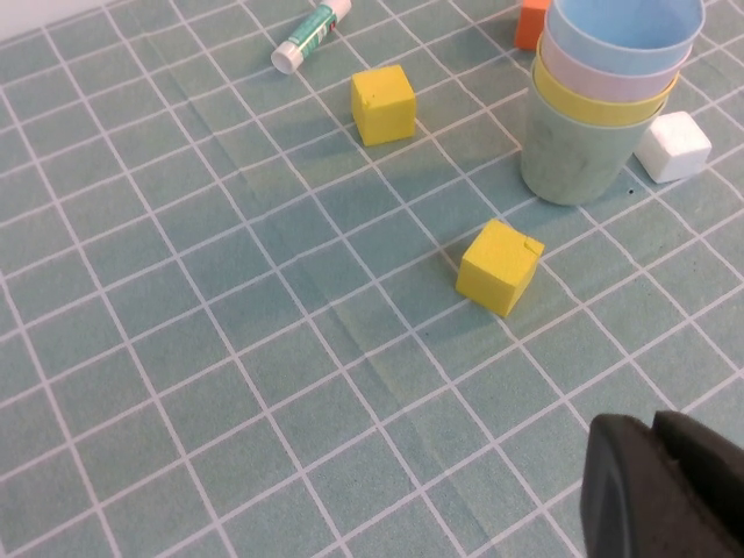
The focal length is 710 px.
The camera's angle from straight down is 32°.
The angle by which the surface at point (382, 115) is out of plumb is 1°.
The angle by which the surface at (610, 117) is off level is 82°.
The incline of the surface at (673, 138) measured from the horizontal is 4°.
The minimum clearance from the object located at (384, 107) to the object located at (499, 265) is 4.0 in.
